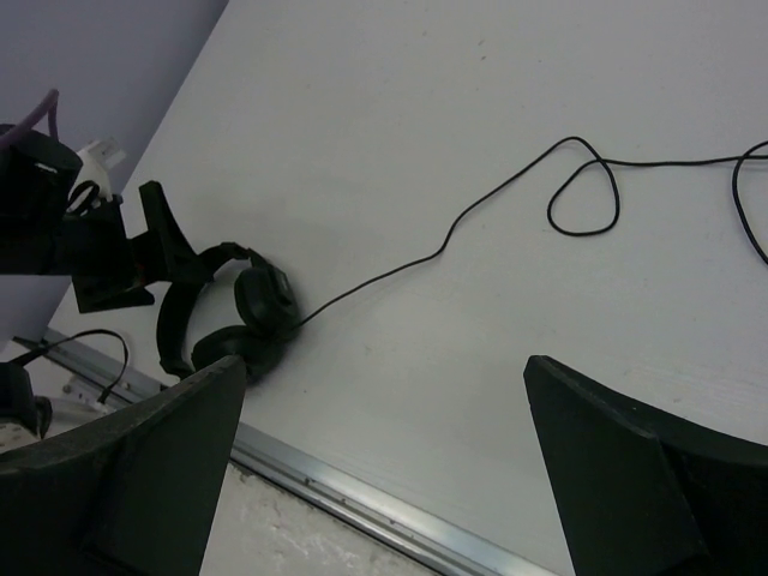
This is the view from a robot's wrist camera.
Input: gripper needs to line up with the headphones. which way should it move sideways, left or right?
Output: left
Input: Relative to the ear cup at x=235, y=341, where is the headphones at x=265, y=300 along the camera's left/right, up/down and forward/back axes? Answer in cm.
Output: 2.9 centimeters right; 4.0 centimeters up; 0.2 centimeters forward
